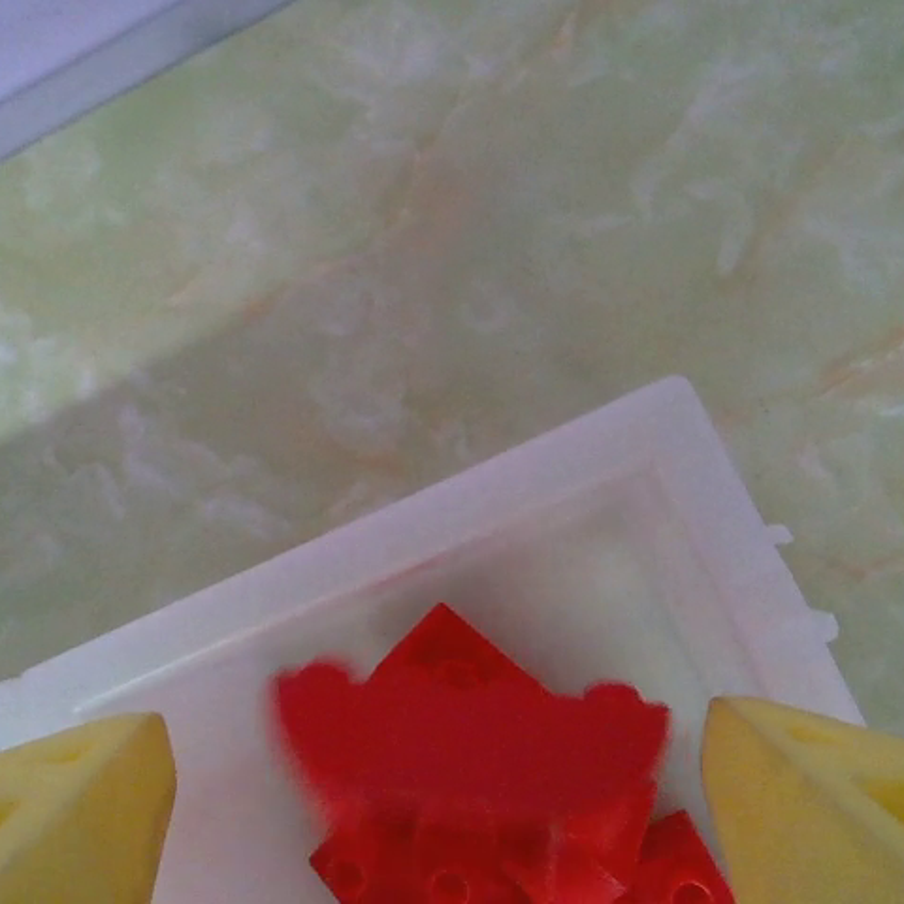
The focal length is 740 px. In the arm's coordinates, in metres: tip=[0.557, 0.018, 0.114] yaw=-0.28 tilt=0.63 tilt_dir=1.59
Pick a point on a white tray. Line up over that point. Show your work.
White tray: at (607, 547)
Where the gripper would land: (512, 657)
Gap right in the picture ~ 0.025 m
Gap up in the picture ~ 0.027 m
Picture right, in the arm's axes = (cos(yaw), sin(yaw)) = (cos(-0.28), sin(-0.28)) = (0.961, -0.276)
Picture up, in the arm's axes = (-sin(yaw), cos(yaw)) = (0.276, 0.961)
Move = gap right * picture right + gap up * picture up = 0.025 * (0.961, -0.276) + 0.027 * (0.276, 0.961) = (0.031, 0.019) m
New position = tip + move = (0.557, 0.018) + (0.031, 0.019) = (0.588, 0.037) m
Distance to move = sqrt(0.031**2 + 0.019**2) = 0.036 m
Lined up before moving (within 0.02 m)? 0.036 >= 0.02, so no
